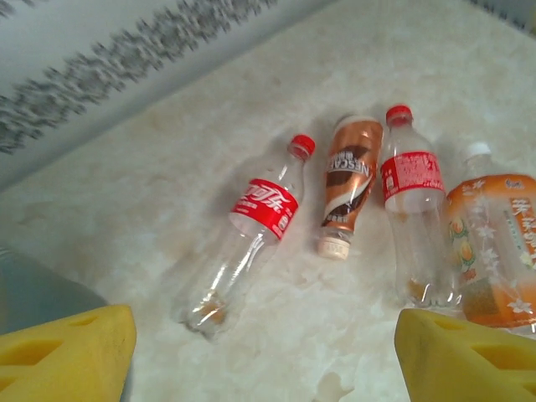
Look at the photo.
Tearing strips off a print of this image starting at its top, which of the brown coffee bottle at <351, 179> or the orange bottle at <498, 252> is torn away first? the brown coffee bottle
If a vertical line is drawn on the image halfway between the orange bottle at <498, 252> and the brown coffee bottle at <351, 179>, is the brown coffee bottle at <351, 179> to its right or left? left
Suppose the image were accidentally flipped horizontally. Would the brown coffee bottle at <351, 179> then show up to the right or left of the orange bottle at <498, 252>? right
